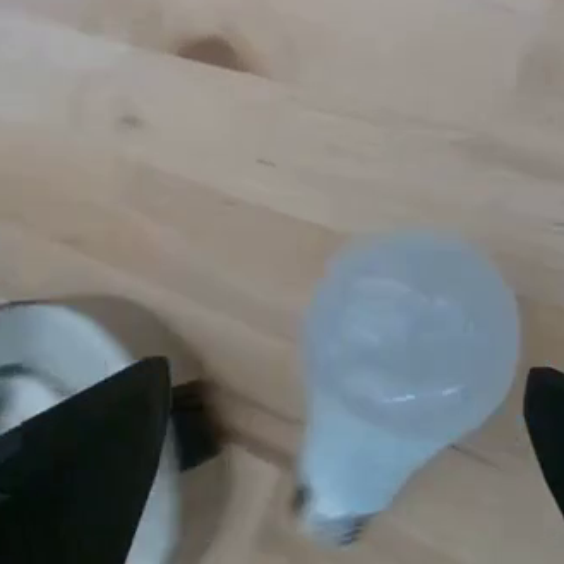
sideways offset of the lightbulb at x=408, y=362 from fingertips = Right: 1.6cm.
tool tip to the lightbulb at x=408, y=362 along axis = 2.5cm.
